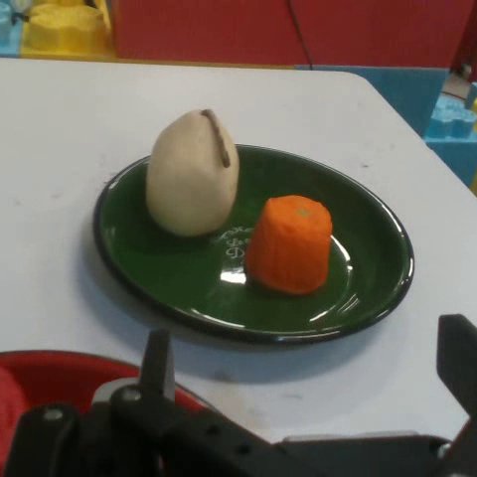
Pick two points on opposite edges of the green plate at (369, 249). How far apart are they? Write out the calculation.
Actual span ≈ 21.4 cm
Edges: (95, 216), (413, 272)
Span in pixels = √((413 − 95)² + (272 − 216)²) = 323 px
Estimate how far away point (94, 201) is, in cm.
47.9
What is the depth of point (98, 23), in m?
0.957
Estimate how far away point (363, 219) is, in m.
0.462
